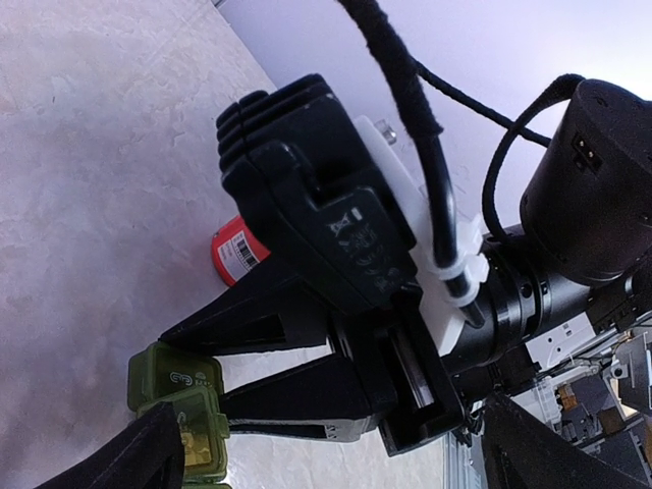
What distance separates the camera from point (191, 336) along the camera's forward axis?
139mm

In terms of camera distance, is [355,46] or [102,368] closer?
[102,368]

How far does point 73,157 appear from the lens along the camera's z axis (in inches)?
6.39

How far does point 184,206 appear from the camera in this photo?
228 mm

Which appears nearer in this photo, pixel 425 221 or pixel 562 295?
pixel 425 221

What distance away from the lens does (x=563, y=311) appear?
13.7 cm

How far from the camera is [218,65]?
1.256ft

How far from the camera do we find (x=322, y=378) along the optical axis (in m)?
0.109

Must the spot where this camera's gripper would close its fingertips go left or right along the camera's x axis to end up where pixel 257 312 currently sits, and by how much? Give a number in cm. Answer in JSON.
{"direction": "left", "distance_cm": 2.9}

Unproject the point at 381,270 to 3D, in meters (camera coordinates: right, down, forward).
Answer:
(0.012, 0.005, 0.076)

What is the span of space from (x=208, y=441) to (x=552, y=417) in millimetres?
951

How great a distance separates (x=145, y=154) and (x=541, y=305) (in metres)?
0.243

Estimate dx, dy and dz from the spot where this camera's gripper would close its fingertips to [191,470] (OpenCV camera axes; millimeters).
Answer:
(-47, 25, 4)

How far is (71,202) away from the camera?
0.152m

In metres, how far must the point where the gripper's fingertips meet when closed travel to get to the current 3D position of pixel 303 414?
0.013

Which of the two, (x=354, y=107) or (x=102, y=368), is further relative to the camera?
(x=354, y=107)

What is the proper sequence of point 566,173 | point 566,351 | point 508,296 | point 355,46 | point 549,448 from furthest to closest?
point 355,46
point 566,351
point 508,296
point 566,173
point 549,448

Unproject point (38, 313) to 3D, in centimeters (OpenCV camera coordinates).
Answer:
(-12.0, 2.8, 11.4)

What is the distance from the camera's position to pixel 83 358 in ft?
0.404

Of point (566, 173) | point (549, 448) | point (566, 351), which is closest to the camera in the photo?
point (549, 448)

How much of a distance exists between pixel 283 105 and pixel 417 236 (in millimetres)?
36

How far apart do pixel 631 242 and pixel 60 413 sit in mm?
217

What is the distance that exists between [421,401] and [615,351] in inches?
36.89

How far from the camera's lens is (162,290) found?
180 millimetres

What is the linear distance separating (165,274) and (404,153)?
1.654 ft

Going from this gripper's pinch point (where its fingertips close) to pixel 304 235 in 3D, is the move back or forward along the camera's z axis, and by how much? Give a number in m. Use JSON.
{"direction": "back", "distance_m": 0.033}

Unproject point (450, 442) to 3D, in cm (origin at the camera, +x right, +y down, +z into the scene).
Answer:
(16.2, 25.9, 40.5)
